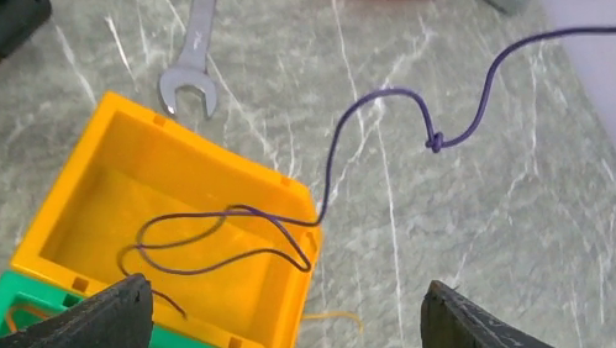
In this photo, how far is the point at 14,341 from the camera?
0.092 metres

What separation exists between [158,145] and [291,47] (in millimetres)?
216

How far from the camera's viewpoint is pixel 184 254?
380mm

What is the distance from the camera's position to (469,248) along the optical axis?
0.518 metres

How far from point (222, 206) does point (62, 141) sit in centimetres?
12.1

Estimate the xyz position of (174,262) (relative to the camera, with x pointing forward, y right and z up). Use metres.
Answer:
(0.375, -0.095, -0.063)

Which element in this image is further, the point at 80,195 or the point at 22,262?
the point at 80,195

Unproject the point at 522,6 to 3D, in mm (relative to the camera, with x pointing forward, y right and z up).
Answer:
(696, 273, 211)

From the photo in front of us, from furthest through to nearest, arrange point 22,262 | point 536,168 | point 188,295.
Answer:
point 536,168 > point 188,295 > point 22,262

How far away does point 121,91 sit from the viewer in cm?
41.4

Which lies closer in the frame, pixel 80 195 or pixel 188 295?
pixel 80 195

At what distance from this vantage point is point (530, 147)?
0.628 metres

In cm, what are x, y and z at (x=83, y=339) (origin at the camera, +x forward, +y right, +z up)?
(10.0, -4.3, -3.2)

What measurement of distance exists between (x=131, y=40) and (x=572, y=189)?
51.3cm

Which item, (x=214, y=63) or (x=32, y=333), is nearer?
(x=32, y=333)

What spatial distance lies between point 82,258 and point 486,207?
394mm

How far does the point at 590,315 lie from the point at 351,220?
1.006ft

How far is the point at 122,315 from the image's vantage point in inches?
4.78

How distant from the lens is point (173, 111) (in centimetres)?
42.2

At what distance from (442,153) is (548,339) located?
21.6cm

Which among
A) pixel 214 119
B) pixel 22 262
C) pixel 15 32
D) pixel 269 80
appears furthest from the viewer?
pixel 269 80

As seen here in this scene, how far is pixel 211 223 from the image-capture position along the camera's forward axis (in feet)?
1.311

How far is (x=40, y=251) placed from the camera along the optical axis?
265 mm
